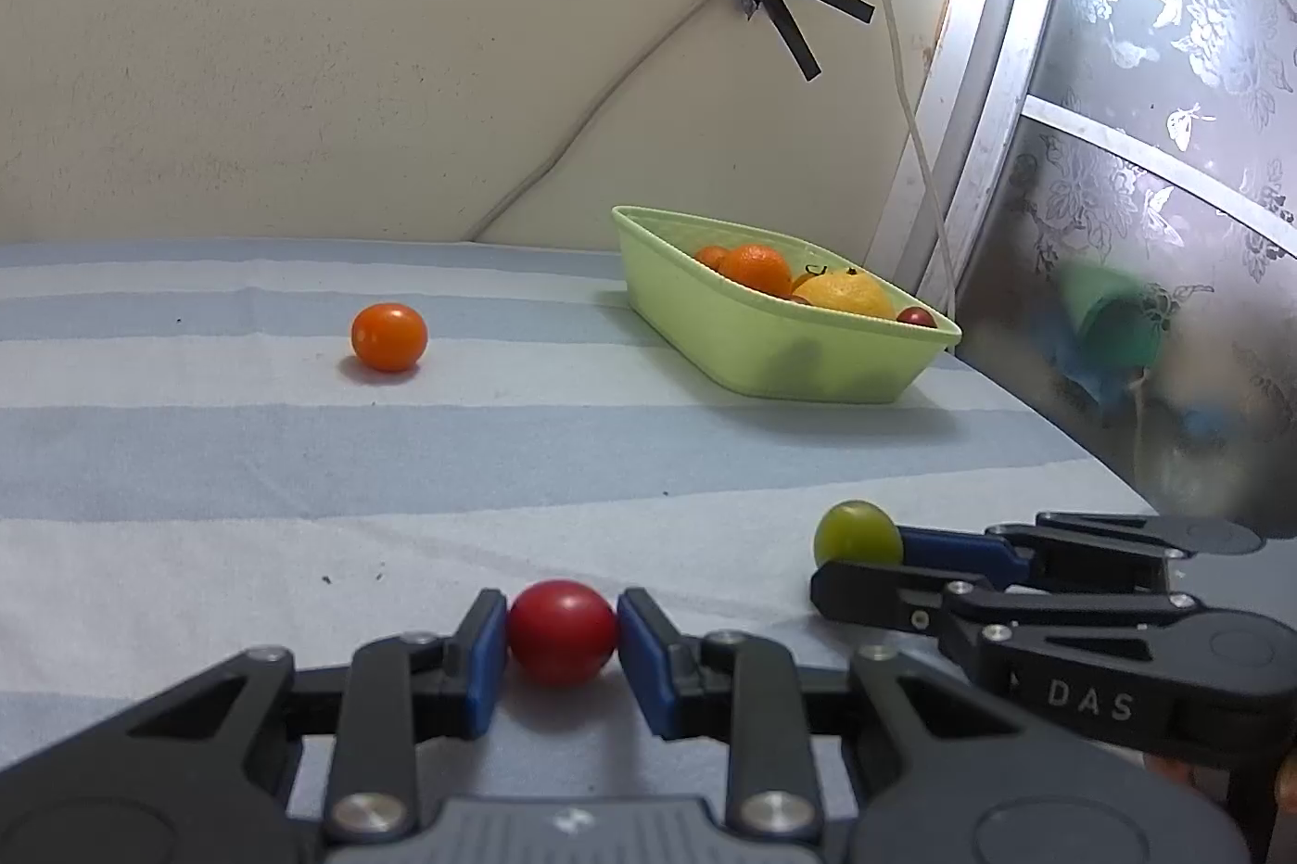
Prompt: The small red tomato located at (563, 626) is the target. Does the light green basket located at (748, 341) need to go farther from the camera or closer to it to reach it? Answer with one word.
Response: Closer.

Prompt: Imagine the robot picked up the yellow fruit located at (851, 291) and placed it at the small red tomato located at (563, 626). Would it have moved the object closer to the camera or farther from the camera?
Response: Closer.

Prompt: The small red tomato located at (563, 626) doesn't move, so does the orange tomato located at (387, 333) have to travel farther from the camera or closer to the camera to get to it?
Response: Closer.

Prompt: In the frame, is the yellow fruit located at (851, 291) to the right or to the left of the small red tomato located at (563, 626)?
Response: Right.

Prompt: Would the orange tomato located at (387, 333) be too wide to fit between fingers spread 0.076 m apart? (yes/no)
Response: No.

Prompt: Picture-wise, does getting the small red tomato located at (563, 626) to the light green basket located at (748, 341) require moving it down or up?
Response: Up.

